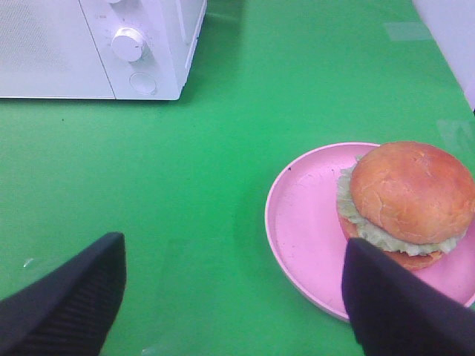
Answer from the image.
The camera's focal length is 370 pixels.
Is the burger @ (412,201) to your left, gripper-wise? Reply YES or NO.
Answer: NO.
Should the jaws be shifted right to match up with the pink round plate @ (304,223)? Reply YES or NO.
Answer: YES.
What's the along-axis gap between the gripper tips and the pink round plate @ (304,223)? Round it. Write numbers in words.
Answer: Twenty-five centimetres.
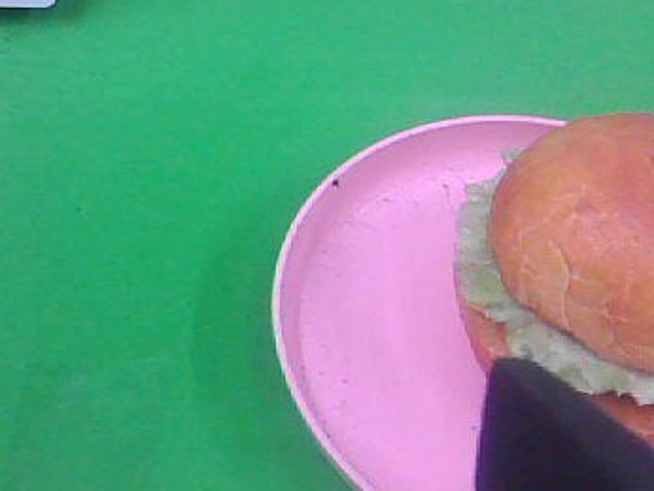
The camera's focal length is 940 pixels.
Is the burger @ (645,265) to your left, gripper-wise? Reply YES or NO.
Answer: NO.
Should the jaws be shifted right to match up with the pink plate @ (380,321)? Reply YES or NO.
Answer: YES.
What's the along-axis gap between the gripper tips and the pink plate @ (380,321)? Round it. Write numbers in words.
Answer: Twenty-five centimetres.
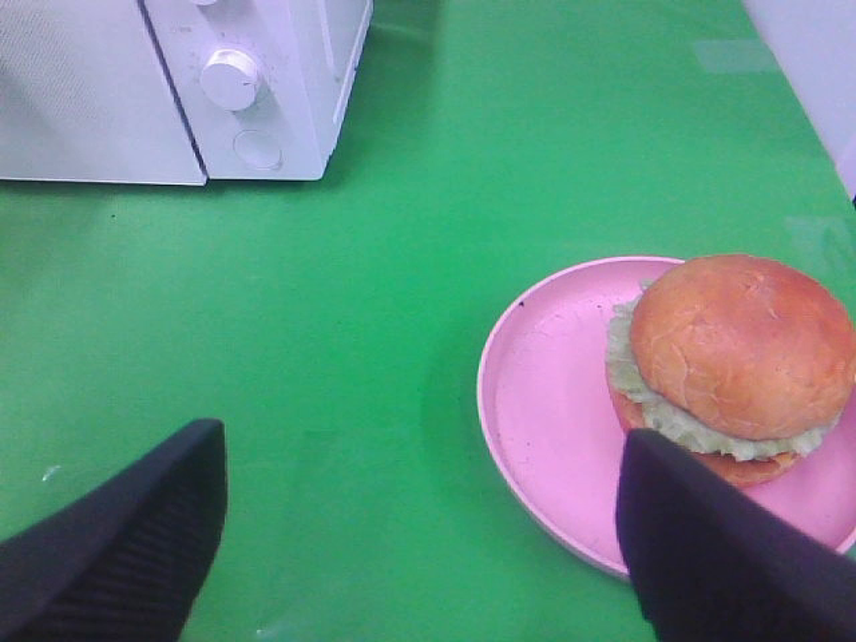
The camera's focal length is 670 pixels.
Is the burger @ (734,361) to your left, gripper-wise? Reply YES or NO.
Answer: NO.
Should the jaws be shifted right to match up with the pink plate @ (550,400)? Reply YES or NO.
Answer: YES.
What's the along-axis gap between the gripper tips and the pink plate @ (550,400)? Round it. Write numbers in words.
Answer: Twenty-five centimetres.
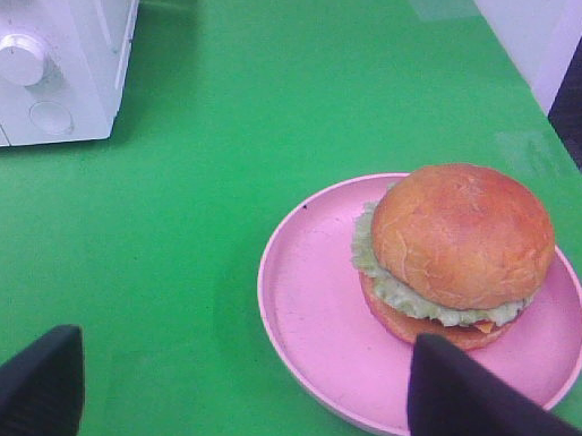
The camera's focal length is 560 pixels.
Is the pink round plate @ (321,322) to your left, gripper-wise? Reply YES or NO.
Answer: NO.
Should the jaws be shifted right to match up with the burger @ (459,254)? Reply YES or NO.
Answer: YES.
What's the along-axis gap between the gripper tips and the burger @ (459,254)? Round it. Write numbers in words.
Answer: Eighteen centimetres.
